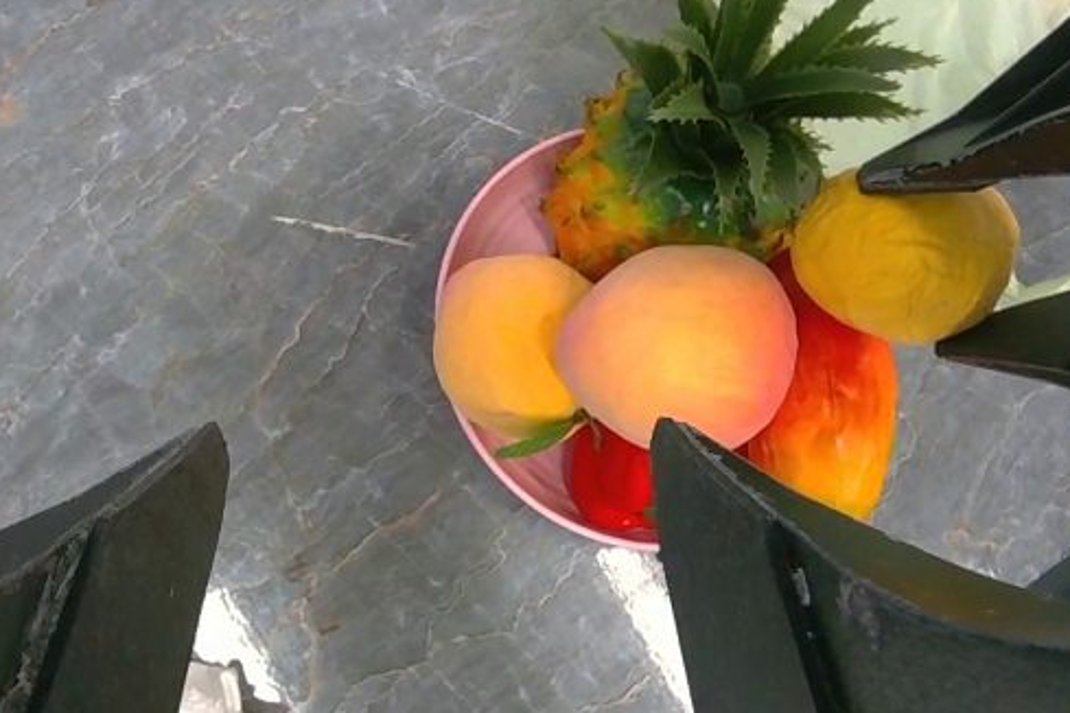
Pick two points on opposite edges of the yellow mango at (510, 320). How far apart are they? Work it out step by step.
Physical size ~ 7.1 cm
Endpoints: (497, 434), (519, 256)
Size in the image = sqrt((519 - 497)**2 + (434 - 256)**2) = 179 px
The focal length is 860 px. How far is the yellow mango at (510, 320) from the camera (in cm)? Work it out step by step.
Distance = focal length * physical size / size in the image = 860 * 7.1 / 179 = 34.1 cm
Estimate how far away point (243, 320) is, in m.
0.39
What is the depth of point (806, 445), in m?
0.29
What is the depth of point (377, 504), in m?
0.38
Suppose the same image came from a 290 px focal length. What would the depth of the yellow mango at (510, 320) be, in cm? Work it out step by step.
Distance = focal length * physical size / size in the image = 290 * 7.1 / 179 = 11.5 cm
